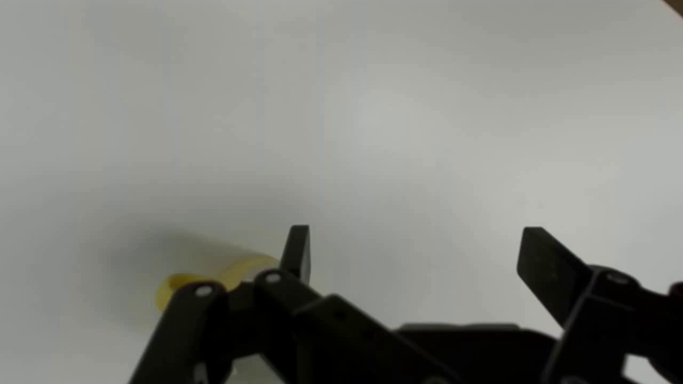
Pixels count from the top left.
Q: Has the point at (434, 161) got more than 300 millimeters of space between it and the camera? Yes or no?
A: yes
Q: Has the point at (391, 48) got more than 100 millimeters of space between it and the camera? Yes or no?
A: yes
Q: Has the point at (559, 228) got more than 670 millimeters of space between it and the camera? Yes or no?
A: no
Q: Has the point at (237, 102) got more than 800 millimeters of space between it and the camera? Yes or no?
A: no
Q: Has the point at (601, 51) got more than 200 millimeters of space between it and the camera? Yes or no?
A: yes
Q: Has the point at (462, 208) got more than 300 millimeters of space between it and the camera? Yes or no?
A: yes
